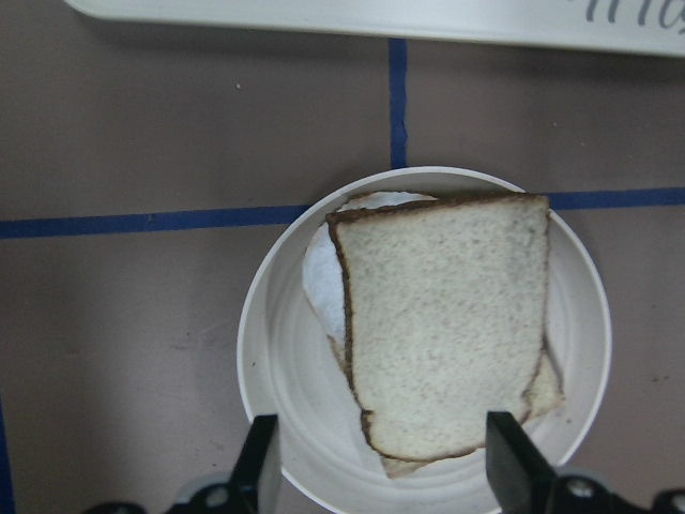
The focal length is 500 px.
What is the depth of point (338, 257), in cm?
22.6
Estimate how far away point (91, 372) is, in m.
0.285
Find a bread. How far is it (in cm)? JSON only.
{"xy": [445, 275], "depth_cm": 23.7}
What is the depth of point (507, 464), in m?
0.131
